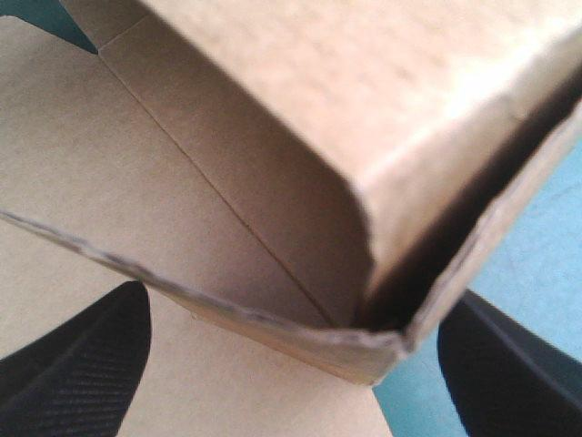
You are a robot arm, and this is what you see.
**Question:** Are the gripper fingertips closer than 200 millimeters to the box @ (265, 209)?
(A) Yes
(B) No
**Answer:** A

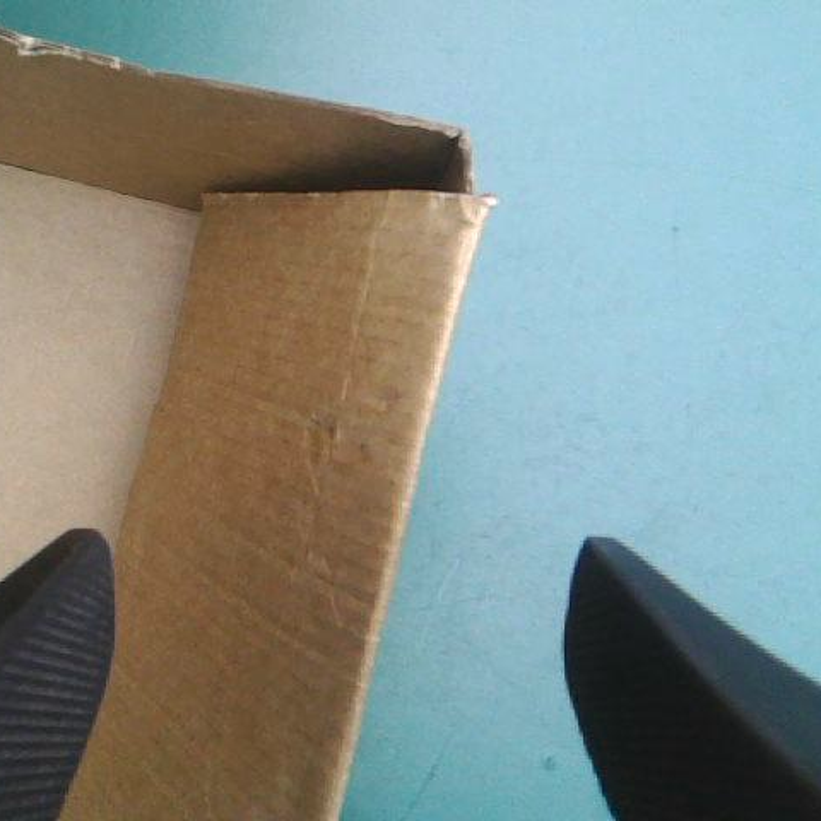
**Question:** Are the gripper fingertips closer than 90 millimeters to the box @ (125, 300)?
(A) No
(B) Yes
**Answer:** A

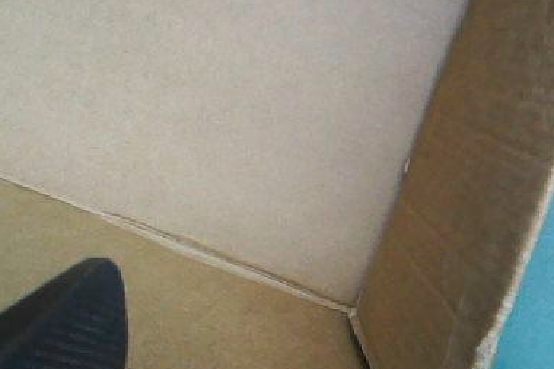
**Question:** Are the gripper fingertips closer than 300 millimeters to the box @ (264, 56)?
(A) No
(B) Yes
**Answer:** B

